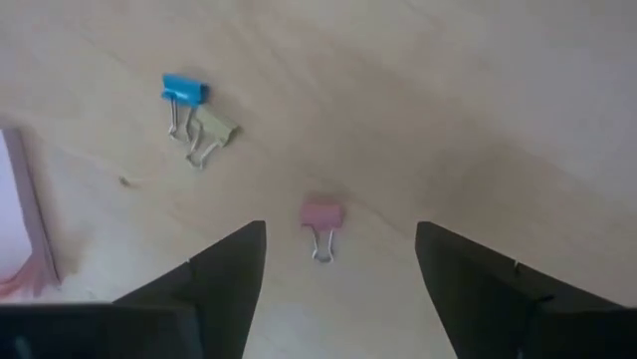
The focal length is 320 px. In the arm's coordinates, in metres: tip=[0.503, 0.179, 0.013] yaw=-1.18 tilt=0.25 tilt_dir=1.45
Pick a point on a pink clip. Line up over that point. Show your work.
Pink clip: at (320, 216)
Spot straight below the gripper: (352, 219)
Error right in the image ≈ -0.013 m
Error up in the image ≈ 0.001 m
Image right, in the arm's axes = (cos(yaw), sin(yaw)) = (cos(-1.18), sin(-1.18)) = (0.381, -0.925)
Image up, in the arm's axes = (-sin(yaw), cos(yaw)) = (0.925, 0.381)
Move = error right × image right + error up × image up = -0.013 × (0.381, -0.925) + 0.001 × (0.925, 0.381) = (-0.004, 0.012) m
Target = tip + move = (0.503, 0.179) + (-0.004, 0.012) = (0.499, 0.191) m
Distance to move = √((-0.004)² + 0.012²) = 0.013 m
Lined up before the move (within 0.02 m)? 0.013 < 0.02, so yes
